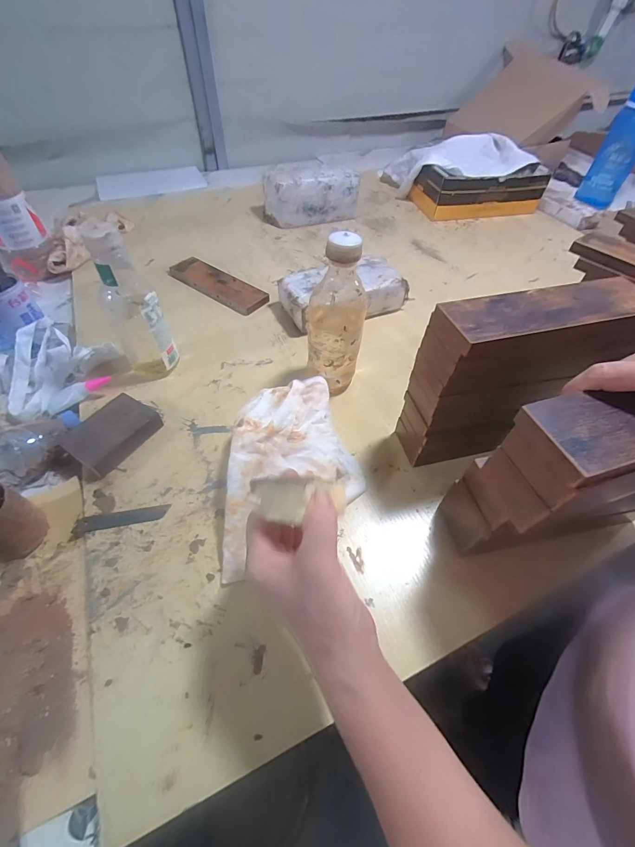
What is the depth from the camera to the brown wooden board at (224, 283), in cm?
67.9
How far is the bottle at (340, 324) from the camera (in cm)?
46.0
